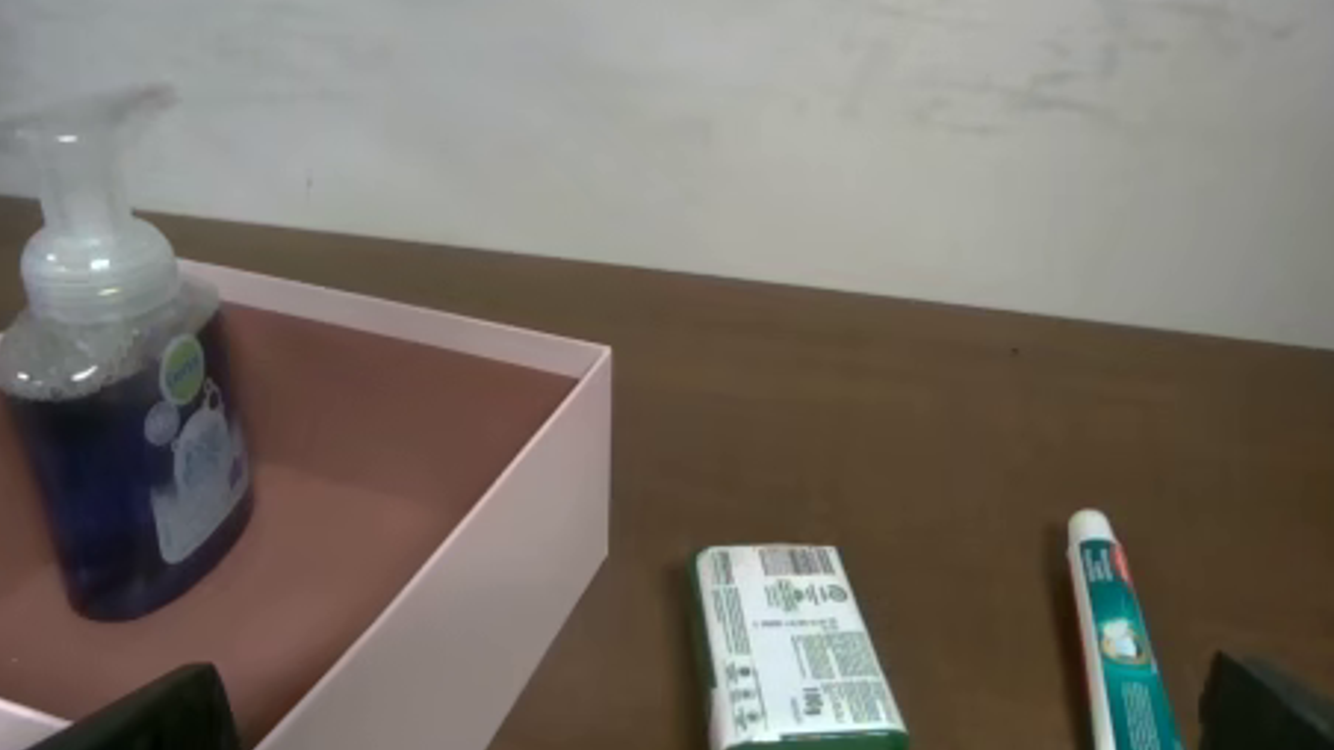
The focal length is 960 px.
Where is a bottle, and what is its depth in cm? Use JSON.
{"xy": [116, 382], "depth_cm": 29.5}
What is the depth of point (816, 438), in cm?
46.7
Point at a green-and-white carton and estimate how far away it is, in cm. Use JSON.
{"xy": [804, 713], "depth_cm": 28.1}
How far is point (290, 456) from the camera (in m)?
0.40
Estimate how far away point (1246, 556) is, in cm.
40.5
